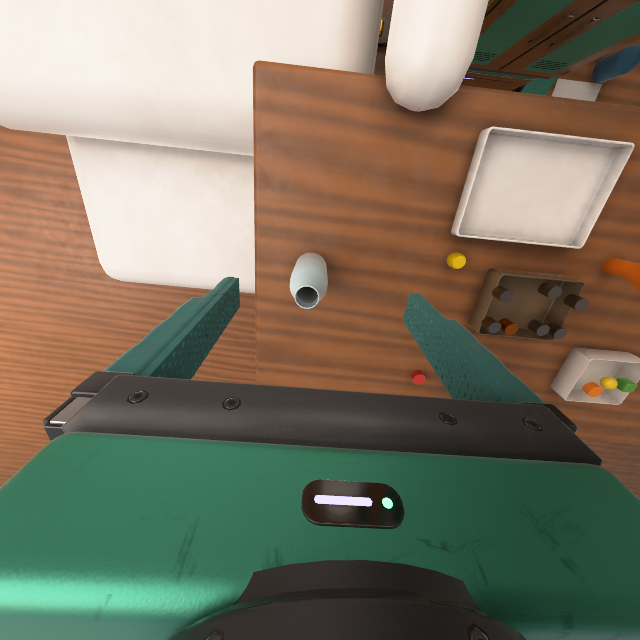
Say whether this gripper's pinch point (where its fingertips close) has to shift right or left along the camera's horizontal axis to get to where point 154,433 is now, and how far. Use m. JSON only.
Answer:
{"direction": "left", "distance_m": 0.040}

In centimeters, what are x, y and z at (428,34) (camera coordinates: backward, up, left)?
(-36.1, 38.4, -14.6)

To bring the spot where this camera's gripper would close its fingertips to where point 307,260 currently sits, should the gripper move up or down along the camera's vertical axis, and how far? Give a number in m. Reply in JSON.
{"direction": "up", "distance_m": 0.096}

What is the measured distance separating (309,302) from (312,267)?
64 millimetres

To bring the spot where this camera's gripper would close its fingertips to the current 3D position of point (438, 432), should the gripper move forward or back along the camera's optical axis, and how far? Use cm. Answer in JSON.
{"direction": "back", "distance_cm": 13.9}

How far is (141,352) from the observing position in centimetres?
10.4

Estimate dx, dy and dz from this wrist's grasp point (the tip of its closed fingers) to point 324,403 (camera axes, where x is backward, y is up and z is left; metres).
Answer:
(0.134, -0.038, 0.002)

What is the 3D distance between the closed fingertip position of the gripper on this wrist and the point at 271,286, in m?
0.422

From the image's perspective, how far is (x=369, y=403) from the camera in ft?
0.249

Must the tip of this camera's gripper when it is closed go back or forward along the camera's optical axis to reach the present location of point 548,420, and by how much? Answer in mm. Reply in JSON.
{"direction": "back", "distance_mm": 131}

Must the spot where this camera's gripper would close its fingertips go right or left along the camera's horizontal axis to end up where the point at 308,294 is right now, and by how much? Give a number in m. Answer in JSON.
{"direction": "left", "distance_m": 0.026}

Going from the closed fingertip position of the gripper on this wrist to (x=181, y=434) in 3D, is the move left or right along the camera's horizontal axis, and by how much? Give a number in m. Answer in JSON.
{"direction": "left", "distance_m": 0.034}

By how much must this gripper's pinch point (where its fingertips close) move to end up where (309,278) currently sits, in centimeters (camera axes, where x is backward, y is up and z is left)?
(-23.4, 5.3, 2.0)

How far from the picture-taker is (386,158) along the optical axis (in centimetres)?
49.8

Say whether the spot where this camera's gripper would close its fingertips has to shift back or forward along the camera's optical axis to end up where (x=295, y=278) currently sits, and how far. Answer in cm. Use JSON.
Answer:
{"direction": "forward", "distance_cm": 24.7}

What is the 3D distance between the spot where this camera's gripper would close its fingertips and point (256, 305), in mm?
452

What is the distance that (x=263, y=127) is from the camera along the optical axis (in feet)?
1.570

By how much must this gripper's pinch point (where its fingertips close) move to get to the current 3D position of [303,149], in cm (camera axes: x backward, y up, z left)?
(-28.5, 29.8, 3.3)

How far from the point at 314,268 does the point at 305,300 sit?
2.58 inches

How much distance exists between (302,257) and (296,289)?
0.457 feet
